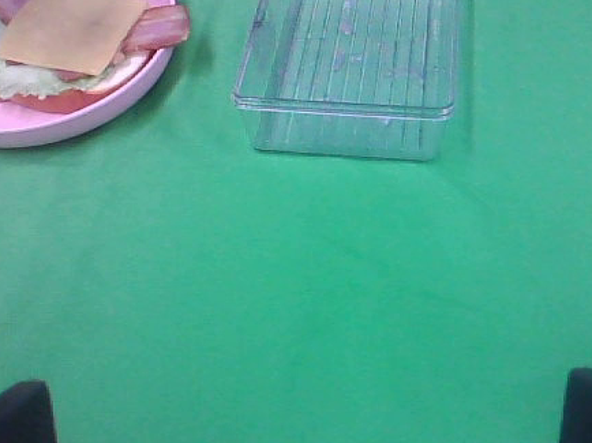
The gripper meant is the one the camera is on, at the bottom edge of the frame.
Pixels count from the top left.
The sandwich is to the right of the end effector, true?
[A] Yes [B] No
B
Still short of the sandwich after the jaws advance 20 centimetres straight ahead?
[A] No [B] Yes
B
